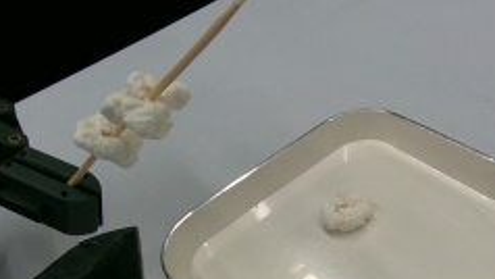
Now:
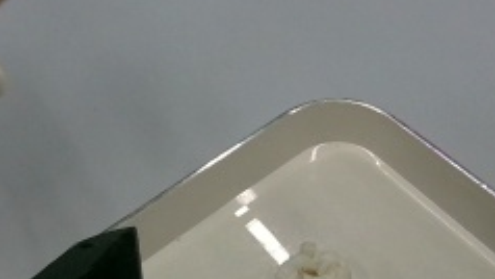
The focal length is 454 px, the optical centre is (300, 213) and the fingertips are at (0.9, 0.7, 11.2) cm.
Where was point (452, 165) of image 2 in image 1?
[447, 141]
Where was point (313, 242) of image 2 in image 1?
[344, 190]
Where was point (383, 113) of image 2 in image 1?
[394, 114]
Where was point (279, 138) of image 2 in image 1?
[322, 138]
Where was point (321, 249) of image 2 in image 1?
[350, 193]
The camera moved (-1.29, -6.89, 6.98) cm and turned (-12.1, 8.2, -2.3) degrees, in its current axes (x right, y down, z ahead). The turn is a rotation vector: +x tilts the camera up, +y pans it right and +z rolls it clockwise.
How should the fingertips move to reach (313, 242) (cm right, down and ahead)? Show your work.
In image 1: (344, 190)
Lens distortion: small
With the camera's turn undone = (344, 190) rotated by (12.1, -8.2, 2.3) degrees = (282, 92)
Parallax in y = 92 − 242 = -150 px
Pixels from centre = 92 − 213 = -121 px
Depth = (focal length × move down − pixels from centre × move ahead) ÷ parallax = (454 × (-6.89) − (-121) × 6.98) ÷ (-150) = (-3128.06 − (-844.58)) ÷ (-150) = -2283.48 ÷ (-150) = 15.2 cm
Right of the camera = (x − centre x) × depth ÷ focal length = (313 − 300) × 15.2 ÷ 454 = 0.4 cm
Down from the camera = (y − centre y) × depth ÷ focal length = (242 − 213) × 15.2 ÷ 454 = 1.0 cm
Offset = (right, down, depth) − fingertips = (0.4, 1.0, 15.2) − (0.9, 0.7, 11.2) = (-0.5, 0.3, 4.0) cm
Between the fingers? no
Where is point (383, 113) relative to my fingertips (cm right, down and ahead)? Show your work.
In image 1: (394, 114)
Lens distortion: small
With the camera's turn undone = (394, 114) rotated by (12.1, -8.2, 2.3) degrees = (338, 13)
Parallax in y = 13 − 113 = -100 px
Pixels from centre = 13 − 213 = -200 px
Depth = (focal length × move down − pixels from centre × move ahead) ÷ parallax = (454 × (-6.89) − (-200) × 6.98) ÷ (-100) = (-3128.06 − (-1396)) ÷ (-100) = -1732.06 ÷ (-100) = 17.3 cm
Right of the camera = (x − centre x) × depth ÷ focal length = (383 − 300) × 17.3 ÷ 454 = 3.2 cm
Down from the camera = (y − centre y) × depth ÷ focal length = (113 − 213) × 17.3 ÷ 454 = -3.8 cm
Offset = (right, down, depth) − fingertips = (3.2, -3.8, 17.3) − (0.9, 0.7, 11.2) = (2.3, -4.5, 6.1) cm
Between the fingers? no
